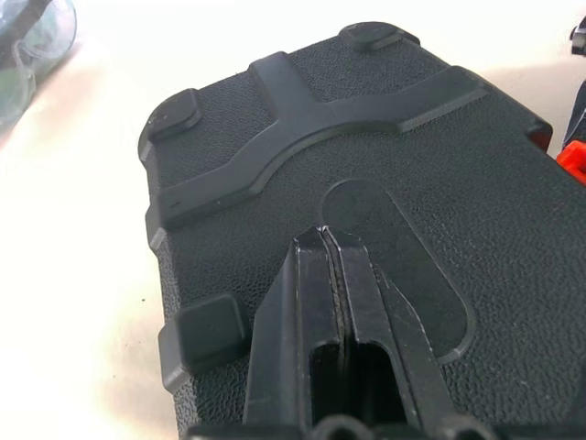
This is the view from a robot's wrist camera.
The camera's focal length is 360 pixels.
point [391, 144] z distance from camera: 11.4 cm
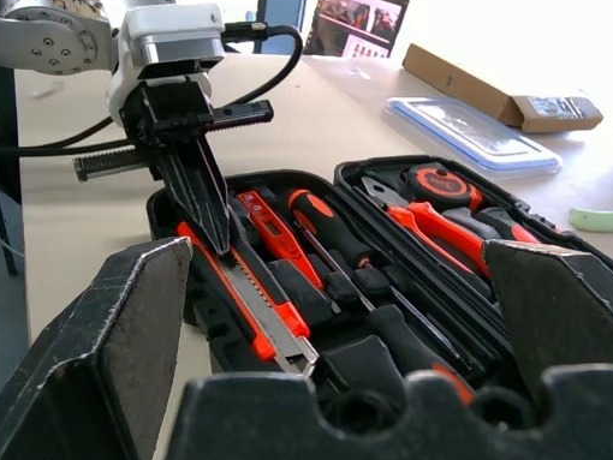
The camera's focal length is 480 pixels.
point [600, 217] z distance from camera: 43.2 cm
